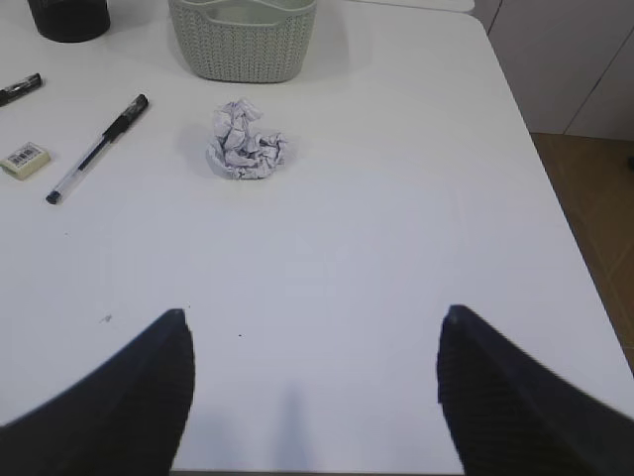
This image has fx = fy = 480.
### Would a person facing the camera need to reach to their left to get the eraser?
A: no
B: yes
A

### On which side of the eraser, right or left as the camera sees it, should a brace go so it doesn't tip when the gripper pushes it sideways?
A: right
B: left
B

